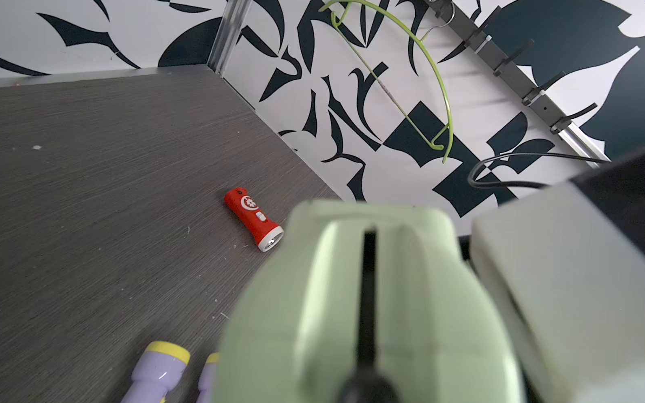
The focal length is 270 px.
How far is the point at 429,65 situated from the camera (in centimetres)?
55.7

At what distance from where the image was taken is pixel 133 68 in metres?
0.62

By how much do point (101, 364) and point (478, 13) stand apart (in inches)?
29.42

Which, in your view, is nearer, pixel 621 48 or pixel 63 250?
pixel 63 250

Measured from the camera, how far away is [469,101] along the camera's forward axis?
21.65 inches

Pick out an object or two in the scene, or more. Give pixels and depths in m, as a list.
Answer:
- red flashlight [253,219]: 0.492 m

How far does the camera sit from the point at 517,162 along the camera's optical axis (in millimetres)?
554

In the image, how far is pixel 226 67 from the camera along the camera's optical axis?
0.79m

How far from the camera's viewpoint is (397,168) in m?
0.69

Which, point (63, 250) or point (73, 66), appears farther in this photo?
point (73, 66)

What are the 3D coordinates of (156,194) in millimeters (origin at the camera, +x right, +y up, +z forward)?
(-258, 12, 464)

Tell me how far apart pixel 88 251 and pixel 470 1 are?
0.72 metres

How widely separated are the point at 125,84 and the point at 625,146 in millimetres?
966

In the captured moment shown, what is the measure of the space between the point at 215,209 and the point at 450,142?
0.51 metres

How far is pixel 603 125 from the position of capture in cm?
45.3

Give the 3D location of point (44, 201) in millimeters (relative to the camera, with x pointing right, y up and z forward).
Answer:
(-343, 2, 384)

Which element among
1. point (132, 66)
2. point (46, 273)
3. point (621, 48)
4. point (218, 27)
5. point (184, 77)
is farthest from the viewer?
point (218, 27)

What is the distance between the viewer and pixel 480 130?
1.847ft
